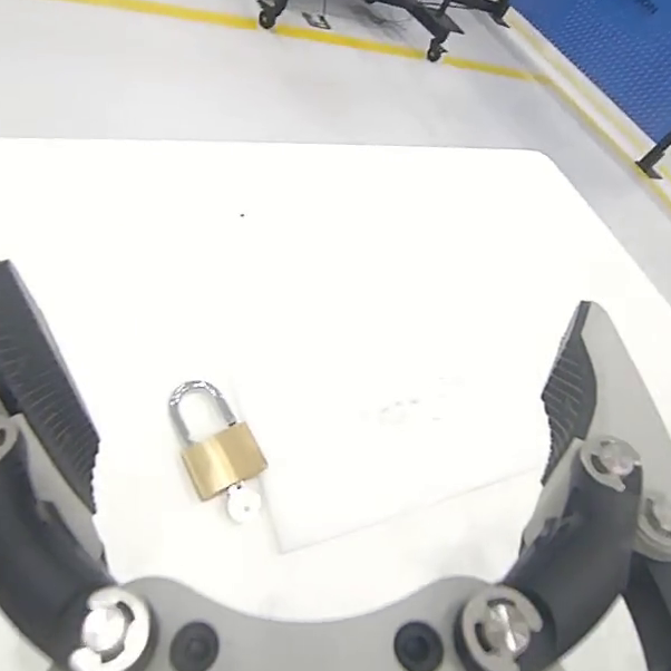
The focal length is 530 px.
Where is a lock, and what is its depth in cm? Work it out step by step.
Position in the image: (219, 462)
Endpoints: (184, 382), (250, 515)
Apparent size = sqrt((250 - 184)**2 + (515 - 382)**2) = 148 px
Actual size ~ 9.5 cm
Depth = focal length * actual size / apparent size = 530 * 9.5 / 148 = 34.0 cm
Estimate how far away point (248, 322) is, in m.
0.406
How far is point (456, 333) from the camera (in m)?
0.493
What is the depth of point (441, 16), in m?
2.568
